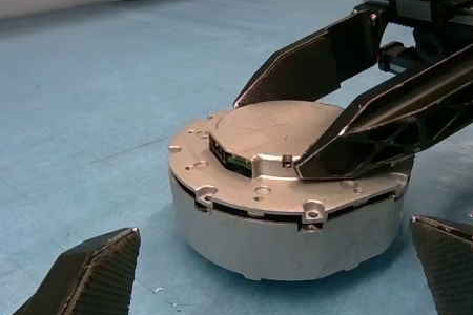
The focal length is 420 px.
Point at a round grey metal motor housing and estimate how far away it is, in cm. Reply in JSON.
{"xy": [264, 224], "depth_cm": 12.6}
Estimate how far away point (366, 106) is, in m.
0.126
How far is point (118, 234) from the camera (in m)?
0.094
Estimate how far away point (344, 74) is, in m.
0.189
